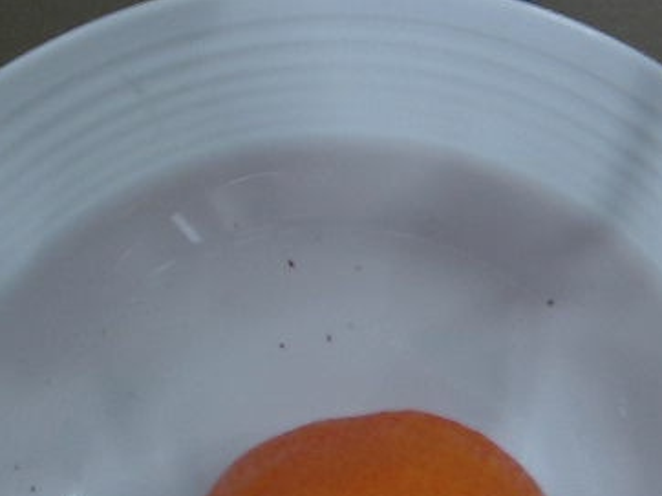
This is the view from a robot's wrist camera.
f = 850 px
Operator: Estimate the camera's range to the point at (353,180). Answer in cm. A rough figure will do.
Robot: 16
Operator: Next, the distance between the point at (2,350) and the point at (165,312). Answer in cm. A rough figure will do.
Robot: 3
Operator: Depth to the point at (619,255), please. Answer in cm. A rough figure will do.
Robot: 16
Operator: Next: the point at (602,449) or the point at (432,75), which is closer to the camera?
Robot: point at (432,75)
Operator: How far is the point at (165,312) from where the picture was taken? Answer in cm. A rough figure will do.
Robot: 17
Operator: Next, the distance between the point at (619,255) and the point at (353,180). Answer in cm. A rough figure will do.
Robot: 5
